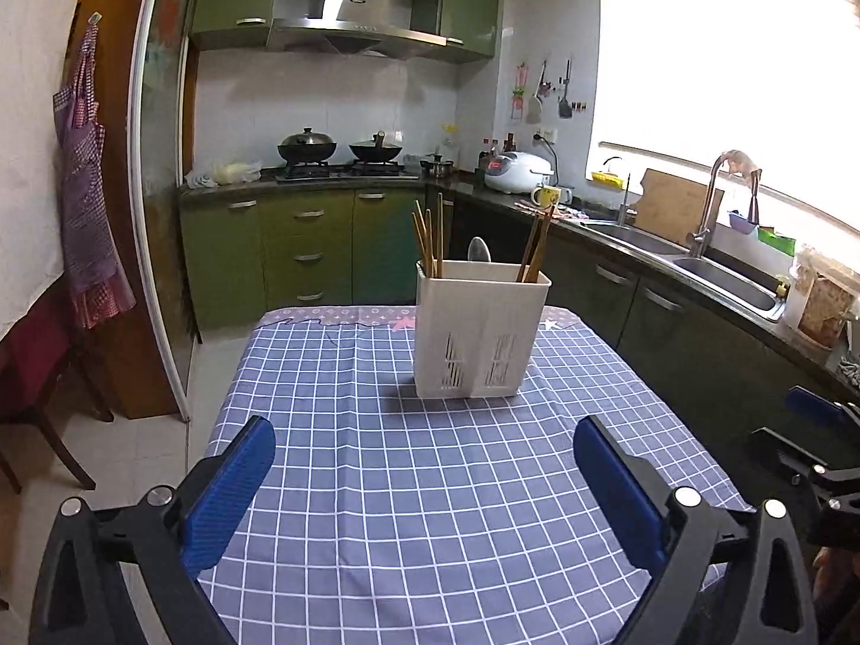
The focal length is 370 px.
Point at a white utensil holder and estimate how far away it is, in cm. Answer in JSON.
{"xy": [477, 320], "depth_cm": 38.7}
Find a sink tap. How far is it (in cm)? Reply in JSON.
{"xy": [698, 245], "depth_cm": 99.2}
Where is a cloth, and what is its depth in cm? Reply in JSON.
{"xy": [418, 544], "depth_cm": 26.2}
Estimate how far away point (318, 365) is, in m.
0.48
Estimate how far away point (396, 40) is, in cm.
152.2
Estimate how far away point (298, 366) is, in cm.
47.4
